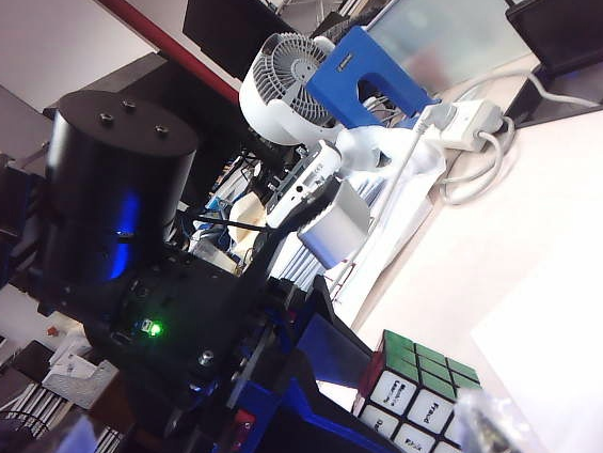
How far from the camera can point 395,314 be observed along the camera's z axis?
534mm

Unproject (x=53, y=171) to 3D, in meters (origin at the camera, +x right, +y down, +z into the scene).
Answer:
(-0.105, -0.023, 0.212)

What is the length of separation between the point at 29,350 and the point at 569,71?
11.609 ft

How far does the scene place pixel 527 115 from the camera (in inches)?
21.93

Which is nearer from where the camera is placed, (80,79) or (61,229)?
(61,229)

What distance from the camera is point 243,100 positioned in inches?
40.44

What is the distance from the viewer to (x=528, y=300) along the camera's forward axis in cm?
38.0

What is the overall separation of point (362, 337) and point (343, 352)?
0.293 m

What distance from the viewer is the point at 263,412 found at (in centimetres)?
19.8

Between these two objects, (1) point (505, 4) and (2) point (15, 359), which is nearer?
(1) point (505, 4)

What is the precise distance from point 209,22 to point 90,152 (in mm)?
1535

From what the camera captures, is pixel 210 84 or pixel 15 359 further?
pixel 15 359

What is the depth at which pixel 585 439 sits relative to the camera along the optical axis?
27.6 cm

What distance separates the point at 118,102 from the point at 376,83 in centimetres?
69.8

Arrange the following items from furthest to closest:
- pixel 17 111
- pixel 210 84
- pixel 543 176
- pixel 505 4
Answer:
1. pixel 17 111
2. pixel 210 84
3. pixel 505 4
4. pixel 543 176

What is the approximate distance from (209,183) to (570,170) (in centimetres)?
89.4

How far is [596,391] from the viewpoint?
28.8 centimetres

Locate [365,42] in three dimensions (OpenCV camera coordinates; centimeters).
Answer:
(11.0, -31.5, 82.9)

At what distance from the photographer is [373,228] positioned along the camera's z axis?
0.635 m

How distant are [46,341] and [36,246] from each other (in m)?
3.491

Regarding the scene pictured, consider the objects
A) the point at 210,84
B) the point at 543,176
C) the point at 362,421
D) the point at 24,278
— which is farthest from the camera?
the point at 210,84

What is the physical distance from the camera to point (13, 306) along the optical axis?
3212 millimetres

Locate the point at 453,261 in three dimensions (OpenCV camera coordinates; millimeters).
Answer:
(159, 36, 503)
